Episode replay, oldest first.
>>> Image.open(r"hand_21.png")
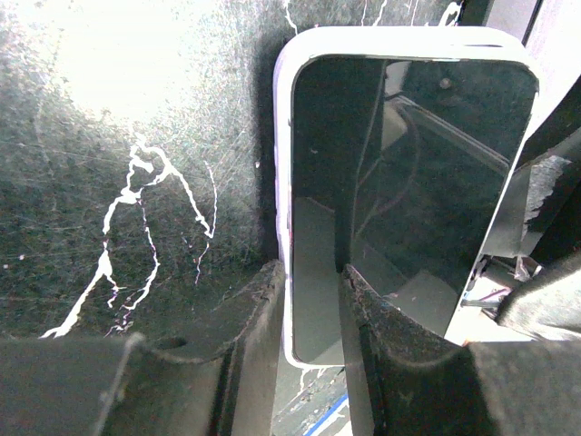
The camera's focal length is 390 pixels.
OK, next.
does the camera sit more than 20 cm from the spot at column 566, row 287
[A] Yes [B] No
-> B
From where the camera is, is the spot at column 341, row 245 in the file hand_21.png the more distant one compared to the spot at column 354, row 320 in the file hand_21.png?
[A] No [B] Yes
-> B
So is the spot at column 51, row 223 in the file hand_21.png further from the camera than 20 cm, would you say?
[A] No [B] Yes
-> A
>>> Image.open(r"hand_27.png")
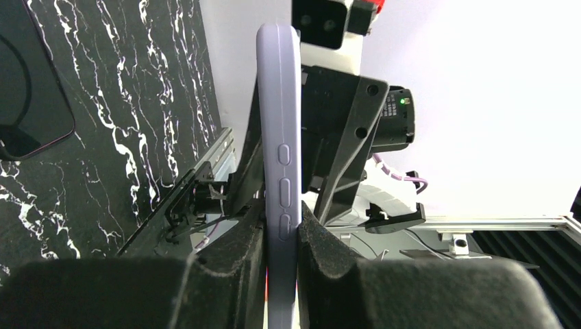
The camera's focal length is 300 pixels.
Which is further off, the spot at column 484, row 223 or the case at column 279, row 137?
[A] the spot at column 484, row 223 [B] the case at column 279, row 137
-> A
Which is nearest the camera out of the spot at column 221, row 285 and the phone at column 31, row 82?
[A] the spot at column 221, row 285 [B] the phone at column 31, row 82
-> A
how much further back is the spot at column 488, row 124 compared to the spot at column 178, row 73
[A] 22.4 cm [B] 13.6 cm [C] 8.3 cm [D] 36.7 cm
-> A
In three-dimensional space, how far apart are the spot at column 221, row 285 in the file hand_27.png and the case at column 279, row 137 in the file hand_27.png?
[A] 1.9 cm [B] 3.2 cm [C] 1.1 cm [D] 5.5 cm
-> D
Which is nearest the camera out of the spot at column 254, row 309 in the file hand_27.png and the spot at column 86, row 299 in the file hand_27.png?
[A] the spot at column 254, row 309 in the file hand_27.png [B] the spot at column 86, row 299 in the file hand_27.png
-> B
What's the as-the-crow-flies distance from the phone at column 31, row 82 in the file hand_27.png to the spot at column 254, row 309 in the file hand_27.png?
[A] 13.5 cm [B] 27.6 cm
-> B
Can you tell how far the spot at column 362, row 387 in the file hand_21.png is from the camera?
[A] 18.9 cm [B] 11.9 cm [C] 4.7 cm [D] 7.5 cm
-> D
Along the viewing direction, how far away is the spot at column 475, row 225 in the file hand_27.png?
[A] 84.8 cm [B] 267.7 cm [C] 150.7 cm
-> A
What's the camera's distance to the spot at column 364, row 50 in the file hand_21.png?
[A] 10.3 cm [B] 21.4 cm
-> A
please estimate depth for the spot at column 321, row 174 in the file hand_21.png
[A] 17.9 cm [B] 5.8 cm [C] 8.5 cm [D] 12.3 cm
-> D
